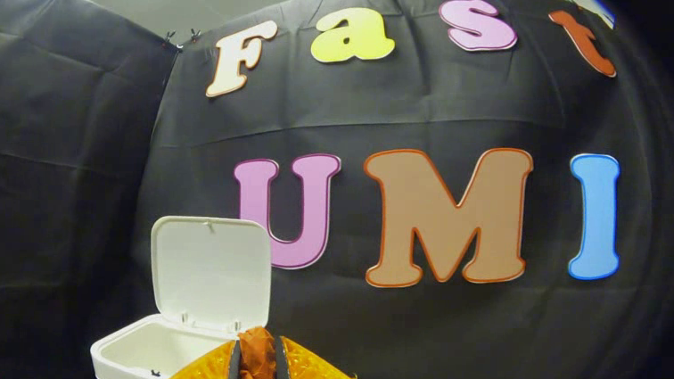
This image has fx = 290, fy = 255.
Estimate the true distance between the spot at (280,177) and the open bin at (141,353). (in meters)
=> 0.521 m
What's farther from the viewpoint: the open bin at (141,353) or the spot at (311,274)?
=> the spot at (311,274)
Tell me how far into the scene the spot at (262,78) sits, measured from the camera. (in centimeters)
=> 77.2 cm
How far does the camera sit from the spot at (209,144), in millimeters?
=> 785 mm
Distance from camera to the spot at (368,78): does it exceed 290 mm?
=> yes
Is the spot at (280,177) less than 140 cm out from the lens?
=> yes
